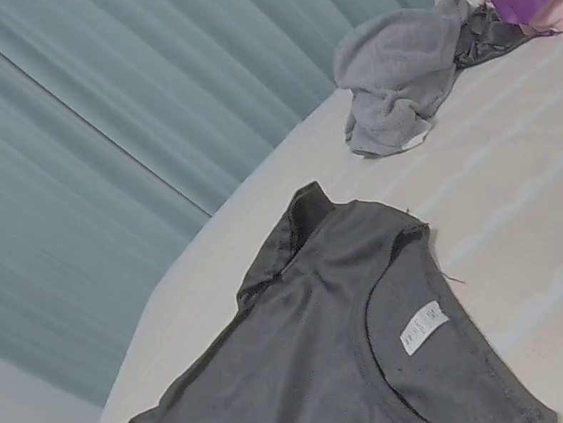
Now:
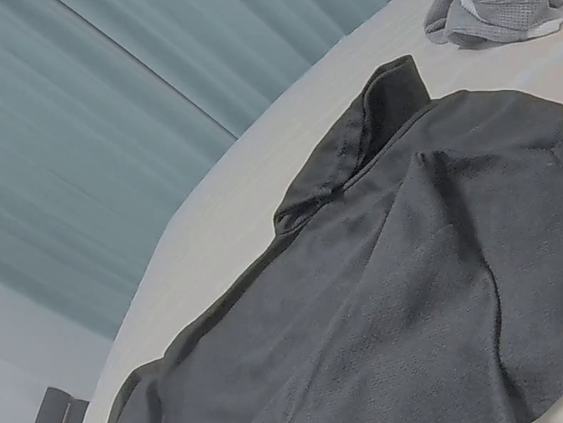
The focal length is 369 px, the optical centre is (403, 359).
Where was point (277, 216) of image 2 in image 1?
[239, 294]
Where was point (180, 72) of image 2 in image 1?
[157, 157]
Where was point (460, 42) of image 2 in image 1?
[362, 154]
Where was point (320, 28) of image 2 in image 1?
[278, 112]
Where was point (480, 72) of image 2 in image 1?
[370, 180]
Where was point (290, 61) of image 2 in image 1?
[254, 144]
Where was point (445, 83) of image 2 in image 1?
[349, 189]
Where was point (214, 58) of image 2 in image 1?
[186, 144]
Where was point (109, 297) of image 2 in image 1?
[95, 366]
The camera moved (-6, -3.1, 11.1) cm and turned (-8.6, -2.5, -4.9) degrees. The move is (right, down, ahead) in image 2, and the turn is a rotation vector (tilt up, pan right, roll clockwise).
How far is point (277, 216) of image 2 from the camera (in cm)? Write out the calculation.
In image 1: (239, 294)
Lens distortion: too large to triangulate
Depth by eye: about 27.6 cm
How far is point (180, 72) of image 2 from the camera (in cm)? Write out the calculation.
In image 1: (157, 157)
Lens distortion: too large to triangulate
Depth by eye: about 102.9 cm
